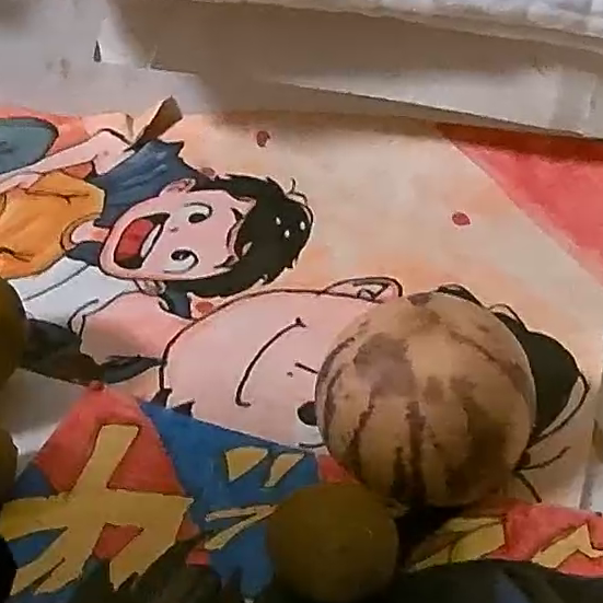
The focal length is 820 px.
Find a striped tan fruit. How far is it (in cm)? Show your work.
Pixel: (428, 385)
Endpoints: (316, 399), (534, 399)
Size in the image = 534 - 316 = 218 px
Physical size: about 4.9 cm
Depth = focal length * physical size / size in the image = 820 * 4.9 / 218 = 18.4 cm
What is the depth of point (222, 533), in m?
0.193
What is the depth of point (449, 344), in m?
0.174
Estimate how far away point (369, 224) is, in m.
0.289
